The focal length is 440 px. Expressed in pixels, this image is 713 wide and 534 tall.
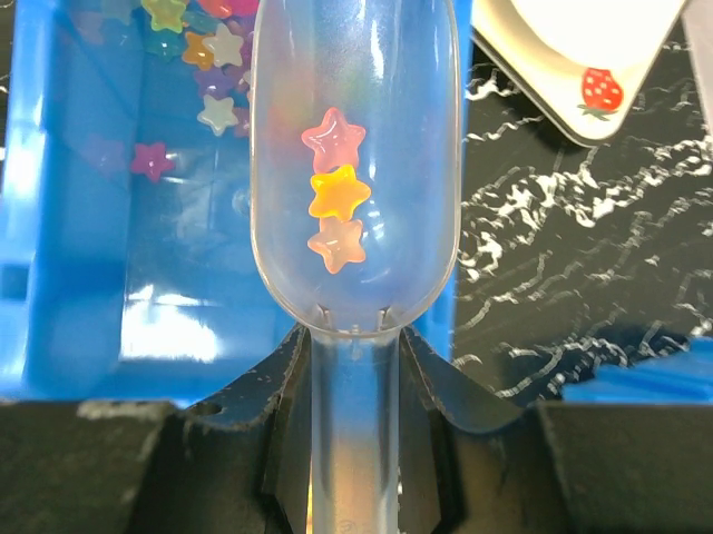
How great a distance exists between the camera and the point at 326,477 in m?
0.119

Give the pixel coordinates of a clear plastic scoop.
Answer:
[354, 168]

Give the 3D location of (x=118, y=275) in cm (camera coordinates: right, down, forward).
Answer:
(-12.7, 0.2, 22.8)

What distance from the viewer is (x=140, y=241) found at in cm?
24.4

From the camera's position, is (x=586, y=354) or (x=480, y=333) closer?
(x=480, y=333)

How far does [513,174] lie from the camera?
377mm

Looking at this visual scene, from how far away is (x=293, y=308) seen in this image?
0.119m

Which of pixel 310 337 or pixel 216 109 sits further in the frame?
pixel 216 109

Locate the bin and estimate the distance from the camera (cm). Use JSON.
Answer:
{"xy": [67, 224], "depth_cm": 15.9}

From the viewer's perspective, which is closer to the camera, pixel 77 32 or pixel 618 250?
pixel 77 32

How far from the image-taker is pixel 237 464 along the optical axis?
2.05 inches

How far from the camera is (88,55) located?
0.174m

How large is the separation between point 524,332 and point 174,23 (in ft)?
1.112

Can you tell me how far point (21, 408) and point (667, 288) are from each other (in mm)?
534

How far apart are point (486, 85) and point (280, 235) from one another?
31.7 centimetres

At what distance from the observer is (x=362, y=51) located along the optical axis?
0.399 ft

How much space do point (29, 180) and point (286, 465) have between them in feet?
0.414

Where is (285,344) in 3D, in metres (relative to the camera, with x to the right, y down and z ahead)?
(-0.020, 0.020, 0.118)

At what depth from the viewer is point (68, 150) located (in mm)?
158
